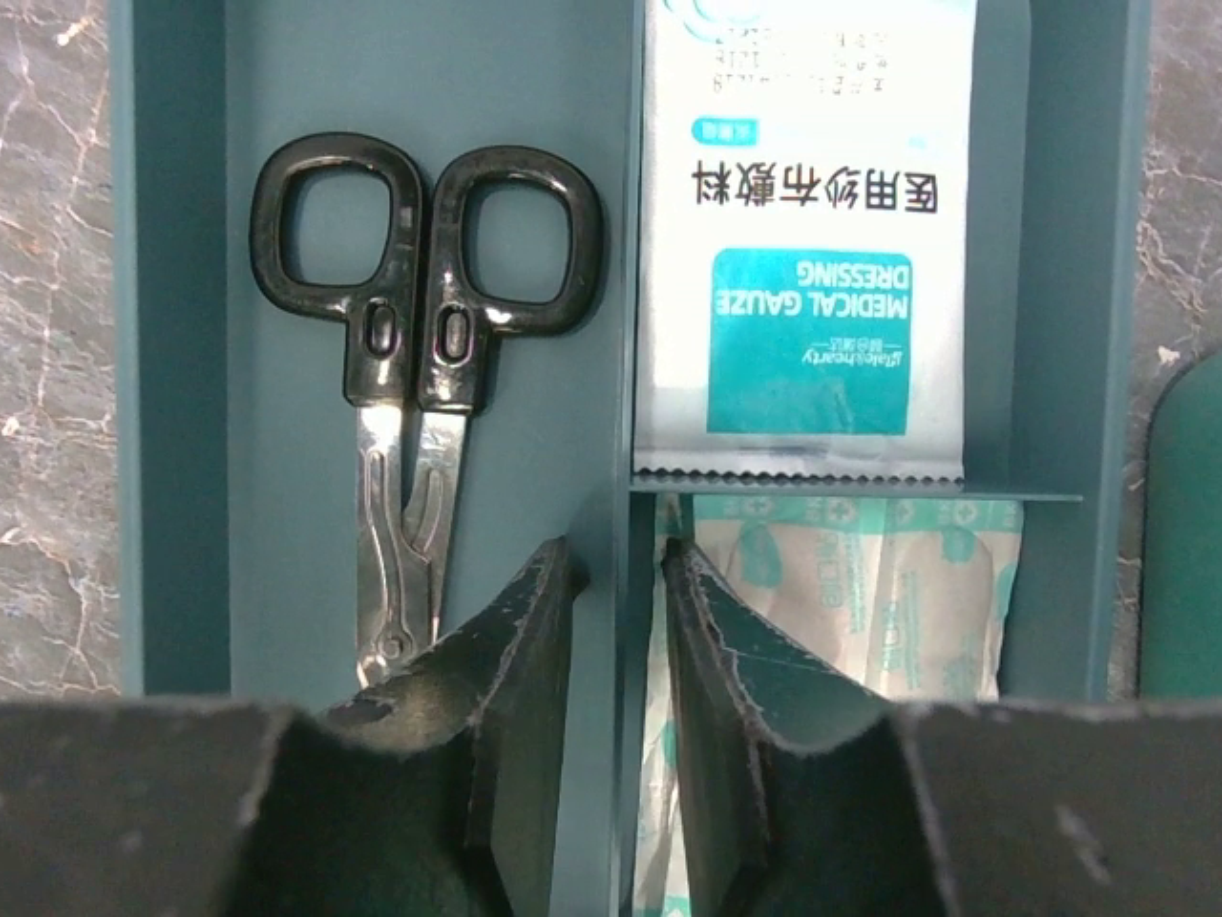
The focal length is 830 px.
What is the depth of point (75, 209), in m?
0.149
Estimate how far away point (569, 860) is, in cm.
16.0
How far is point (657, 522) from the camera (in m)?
0.140
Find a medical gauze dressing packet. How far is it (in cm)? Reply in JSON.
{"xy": [806, 96], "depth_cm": 13.7}
